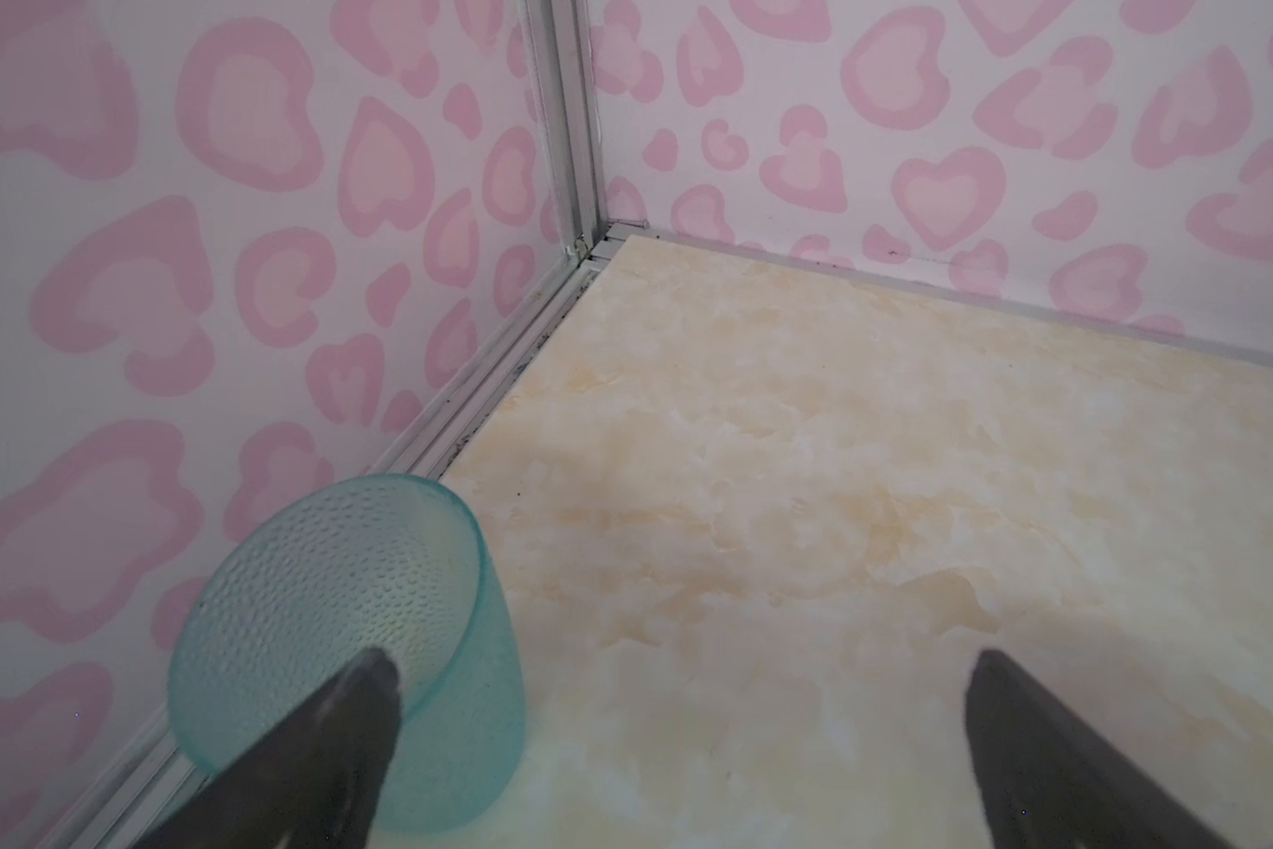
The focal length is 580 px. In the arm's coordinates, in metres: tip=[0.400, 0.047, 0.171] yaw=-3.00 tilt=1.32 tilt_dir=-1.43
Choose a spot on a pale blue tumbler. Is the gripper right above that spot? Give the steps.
Pale blue tumbler: pixel (365, 565)
Going straight down, the gripper lands: below the image
Gap right in the image ≈ -0.108 m
Gap up in the image ≈ 0.072 m
Image right, in the arm's axes = (cos(yaw), sin(yaw)) = (cos(-3.00), sin(-3.00)) = (-0.990, -0.141)
Image up, in the arm's axes = (-sin(yaw), cos(yaw)) = (0.141, -0.990)
Move = gap right × image right + gap up × image up = -0.108 × (-0.990, -0.141) + 0.072 × (0.141, -0.990) = (0.117, -0.056) m
Goal = tip + move = (0.400, 0.047) + (0.117, -0.056) = (0.517, -0.009) m
Distance to move = √(0.117² + (-0.056)²) = 0.130 m
Lined up (within 0.02 m)? 0.130 ≥ 0.02, so no
